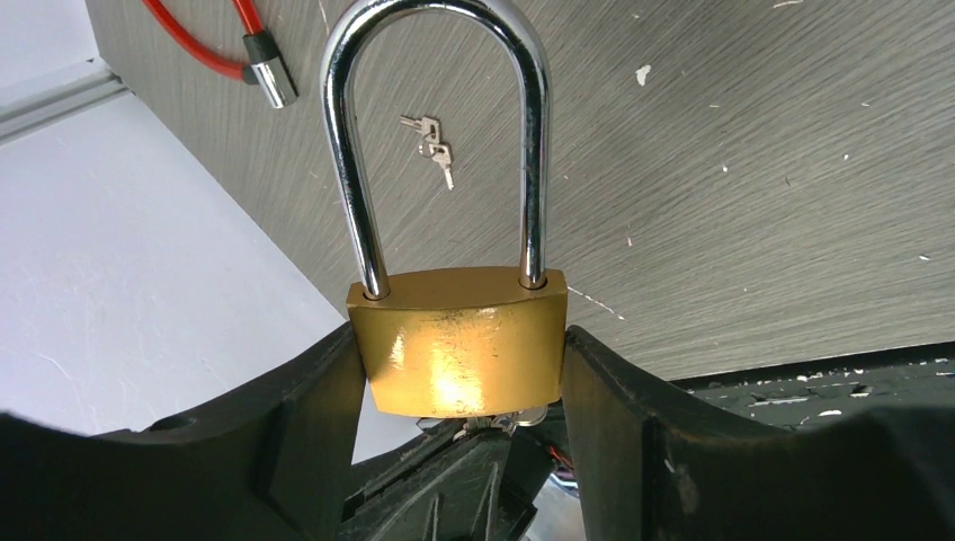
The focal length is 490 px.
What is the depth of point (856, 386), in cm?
27.6
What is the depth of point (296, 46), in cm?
39.5
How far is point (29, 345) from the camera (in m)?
0.616
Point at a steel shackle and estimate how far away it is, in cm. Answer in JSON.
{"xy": [535, 100], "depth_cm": 10.0}
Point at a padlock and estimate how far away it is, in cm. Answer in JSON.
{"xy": [458, 327], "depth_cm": 13.0}
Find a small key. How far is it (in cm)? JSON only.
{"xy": [426, 126], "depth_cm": 35.7}
